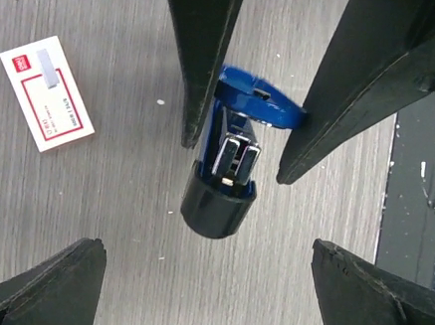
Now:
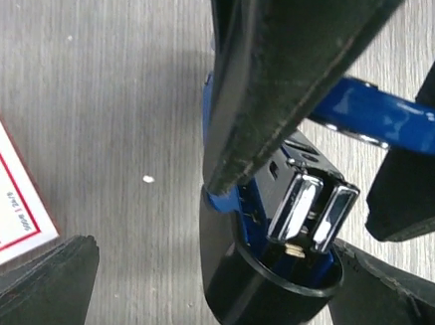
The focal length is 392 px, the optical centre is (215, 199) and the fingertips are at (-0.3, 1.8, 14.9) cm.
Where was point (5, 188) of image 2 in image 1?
[62, 95]
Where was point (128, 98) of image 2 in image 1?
[152, 41]
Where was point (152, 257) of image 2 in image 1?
[158, 160]
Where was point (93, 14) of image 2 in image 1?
out of view
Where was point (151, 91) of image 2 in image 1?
[169, 38]
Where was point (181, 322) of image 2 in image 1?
[174, 207]
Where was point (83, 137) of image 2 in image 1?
[117, 66]
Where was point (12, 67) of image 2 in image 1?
[72, 11]
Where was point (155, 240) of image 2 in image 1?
[161, 145]
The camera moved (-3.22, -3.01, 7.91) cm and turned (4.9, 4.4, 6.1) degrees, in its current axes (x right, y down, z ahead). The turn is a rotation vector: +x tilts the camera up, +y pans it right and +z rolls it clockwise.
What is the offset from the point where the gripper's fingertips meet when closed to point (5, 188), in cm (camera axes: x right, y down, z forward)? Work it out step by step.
Match in image 1: (62, 95)
Lens distortion: small
Without the rotation = (62, 95) rotated by (-4.9, -4.4, -6.1) degrees = (20, 146)
Shift in y = 146 - 188 = -42 px
Pixels from centre = 146 - 199 = -53 px
Depth = (focal length * move down - pixels from centre * move ahead) / shift = (392 * (-3.01) - (-53) * 7.91) / (-42) = (-1179.92 - (-419.23)) / (-42) = -760.69 / (-42) = 18.1 cm
Right of the camera = (x - centre x) * depth / focal length = (5 - 215) * 18.1 / 392 = -9.7 cm
Down from the camera = (y - centre y) * depth / focal length = (188 - 199) * 18.1 / 392 = -0.5 cm
Offset = (right, down, depth) - fingertips = (-9.7, -0.5, 18.1) - (-0.3, 1.8, 14.9) = (-9.4, -2.3, 3.2) cm
Would the fingertips close on that exact spot? no
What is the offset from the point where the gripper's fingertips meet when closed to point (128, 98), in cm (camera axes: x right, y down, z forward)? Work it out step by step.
Match in image 1: (152, 41)
Lens distortion: small
Without the rotation = (152, 41) rotated by (-4.9, -4.4, -6.1) degrees = (108, 85)
Shift in x = 108 - 128 = -20 px
Pixels from centre = 108 - 215 = -107 px
Depth = (focal length * move right - pixels from centre * move ahead) / shift = (392 * (-3.22) - (-107) * 7.91) / (-20) = (-1262.24 - (-846.37)) / (-20) = -415.87 / (-20) = 20.8 cm
Right of the camera = (x - centre x) * depth / focal length = (128 - 215) * 20.8 / 392 = -4.6 cm
Down from the camera = (y - centre y) * depth / focal length = (98 - 199) * 20.8 / 392 = -5.4 cm
Offset = (right, down, depth) - fingertips = (-4.6, -5.4, 20.8) - (-0.3, 1.8, 14.9) = (-4.3, -7.2, 5.9) cm
Would the fingertips close on that exact spot? no
